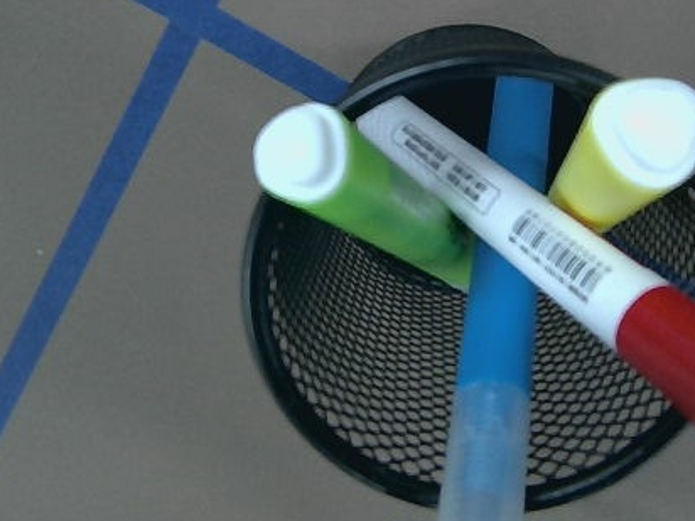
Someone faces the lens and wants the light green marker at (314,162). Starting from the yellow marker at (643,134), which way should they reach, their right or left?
right
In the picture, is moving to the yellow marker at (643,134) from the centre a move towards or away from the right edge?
towards
